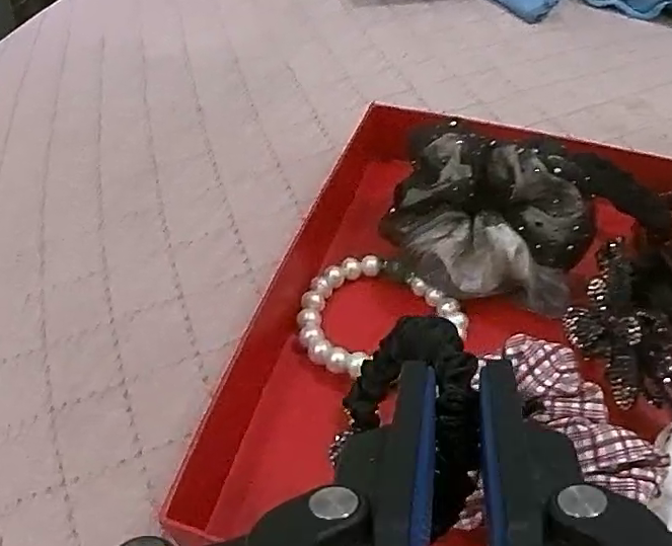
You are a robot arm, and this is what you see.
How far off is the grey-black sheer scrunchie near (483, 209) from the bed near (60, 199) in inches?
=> roughly 9.4 in
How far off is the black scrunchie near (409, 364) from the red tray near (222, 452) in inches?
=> roughly 4.3 in
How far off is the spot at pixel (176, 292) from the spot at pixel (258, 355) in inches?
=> roughly 2.8 in
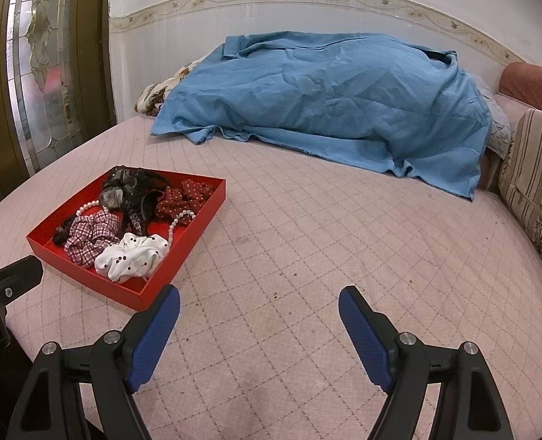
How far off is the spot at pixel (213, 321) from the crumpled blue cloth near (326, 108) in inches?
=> roughly 21.4 in
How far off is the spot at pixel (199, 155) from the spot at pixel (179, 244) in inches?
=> roughly 13.4 in
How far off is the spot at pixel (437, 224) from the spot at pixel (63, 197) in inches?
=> roughly 28.9 in
